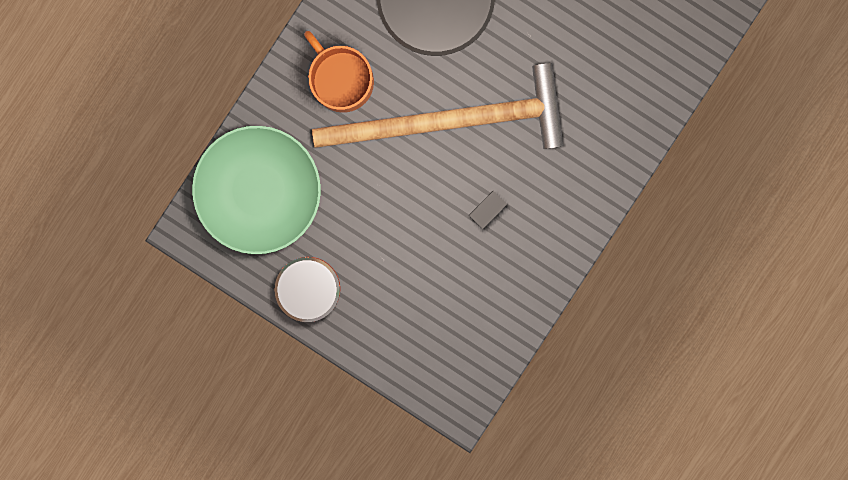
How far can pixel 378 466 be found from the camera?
12.359ft

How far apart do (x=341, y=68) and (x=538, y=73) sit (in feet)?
0.851

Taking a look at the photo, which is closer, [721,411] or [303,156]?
[303,156]

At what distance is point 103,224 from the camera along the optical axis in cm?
375.9

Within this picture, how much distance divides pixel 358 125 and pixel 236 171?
173mm

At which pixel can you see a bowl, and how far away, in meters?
(256, 189), 2.879 meters

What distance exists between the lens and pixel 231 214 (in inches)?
113.28

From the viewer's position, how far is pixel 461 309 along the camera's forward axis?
288.6cm

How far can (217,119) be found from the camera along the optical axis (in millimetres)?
3756

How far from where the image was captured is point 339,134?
2856mm

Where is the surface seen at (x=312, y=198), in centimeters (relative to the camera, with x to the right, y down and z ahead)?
(-14.6, -5.4, 285.6)

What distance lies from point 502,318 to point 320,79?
396 mm

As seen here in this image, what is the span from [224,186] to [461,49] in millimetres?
360

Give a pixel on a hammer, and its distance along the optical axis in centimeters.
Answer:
(460,118), 285.6 centimeters

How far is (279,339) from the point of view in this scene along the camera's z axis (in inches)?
148.14

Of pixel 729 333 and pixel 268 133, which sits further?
pixel 729 333

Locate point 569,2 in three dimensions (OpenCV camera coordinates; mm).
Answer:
(192, -313, 2879)

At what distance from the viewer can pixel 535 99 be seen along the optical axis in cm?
286.2
